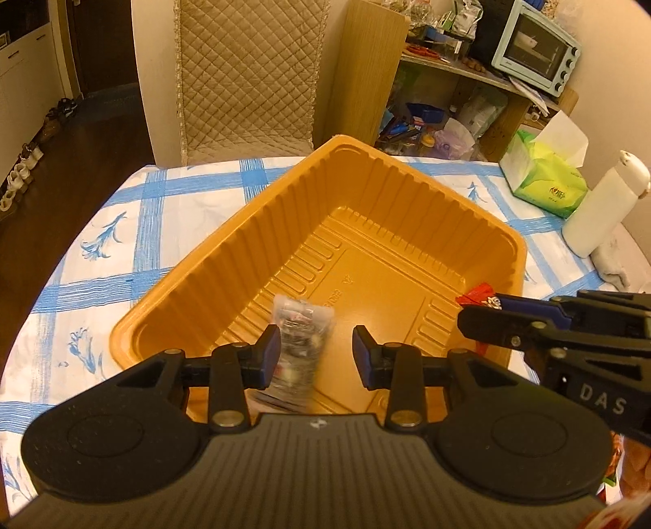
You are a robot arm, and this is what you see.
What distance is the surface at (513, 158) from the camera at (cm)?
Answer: 40.3 centimeters
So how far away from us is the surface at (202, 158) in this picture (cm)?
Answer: 86.7 centimeters
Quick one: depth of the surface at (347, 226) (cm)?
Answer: 29.9 centimeters
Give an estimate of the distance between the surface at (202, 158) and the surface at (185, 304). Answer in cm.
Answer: 81.7 centimeters
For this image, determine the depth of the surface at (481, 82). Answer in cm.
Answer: 93.2 centimeters
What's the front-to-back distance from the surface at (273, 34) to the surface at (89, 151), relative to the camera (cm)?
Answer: 76.6 centimeters
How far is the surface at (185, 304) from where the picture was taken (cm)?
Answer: 17.7 centimeters
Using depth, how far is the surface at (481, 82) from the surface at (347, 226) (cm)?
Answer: 110.7 centimeters
